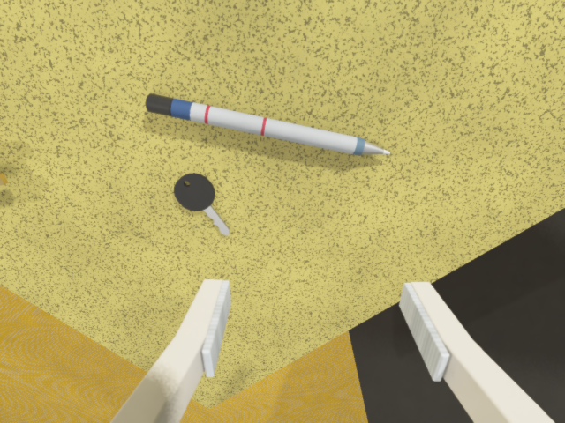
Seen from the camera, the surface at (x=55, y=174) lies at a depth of 19.4 centimeters.
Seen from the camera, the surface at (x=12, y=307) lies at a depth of 110.0 centimeters.
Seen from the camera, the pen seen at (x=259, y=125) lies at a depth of 16.9 centimeters.
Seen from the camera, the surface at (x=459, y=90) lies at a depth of 16.8 centimeters.
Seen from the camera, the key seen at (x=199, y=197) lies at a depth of 19.7 centimeters.
